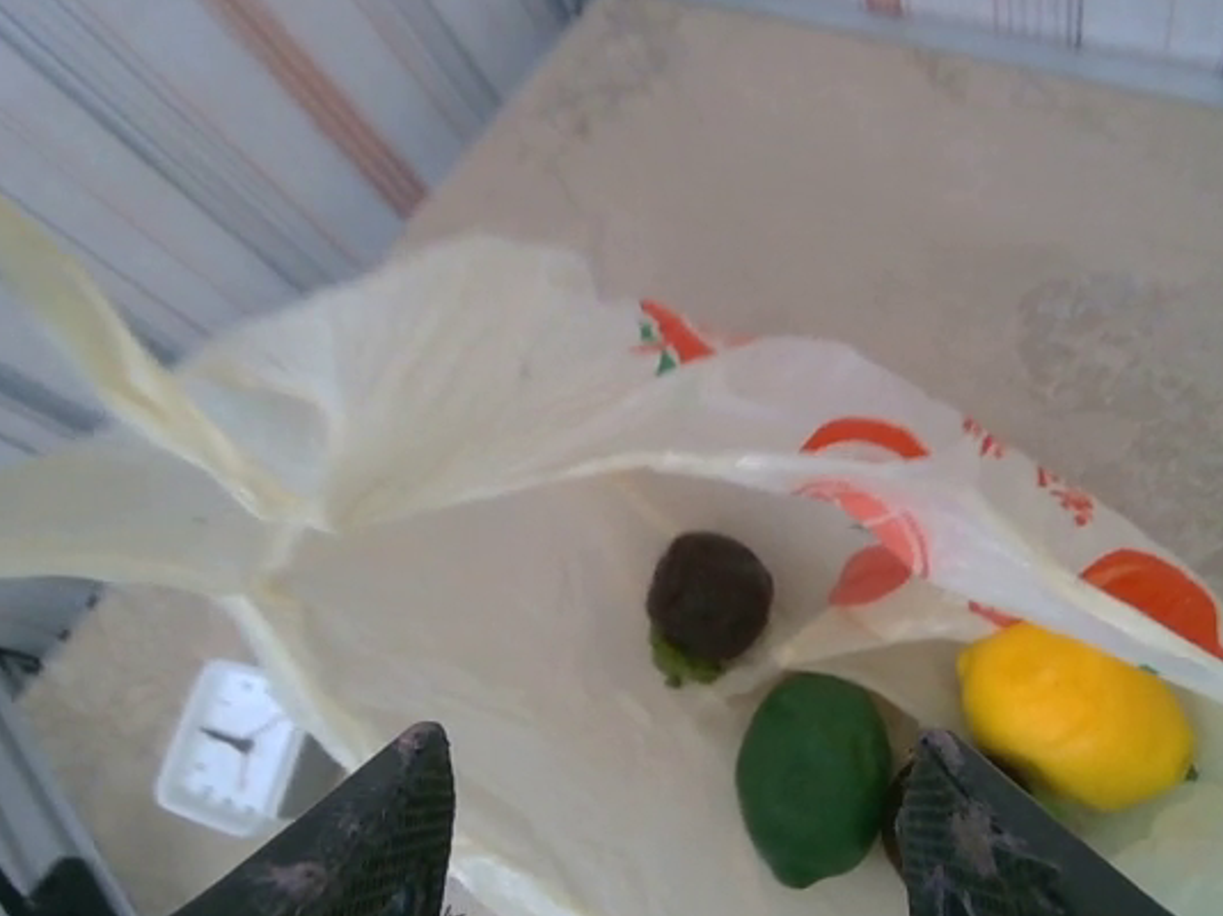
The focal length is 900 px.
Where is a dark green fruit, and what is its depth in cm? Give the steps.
Pixel: (814, 761)
Edge pixels: (790, 884), (832, 677)
Size in pixels = √((832 − 790)² + (884 − 677)²) = 211 px
Real size ≈ 8.3 cm
Distance from the camera = focal length × real size / size in pixels = 900 × 8.3 / 211 = 35.4 cm
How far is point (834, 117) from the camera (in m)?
0.581
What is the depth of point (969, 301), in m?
0.487
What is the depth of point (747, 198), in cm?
57.8
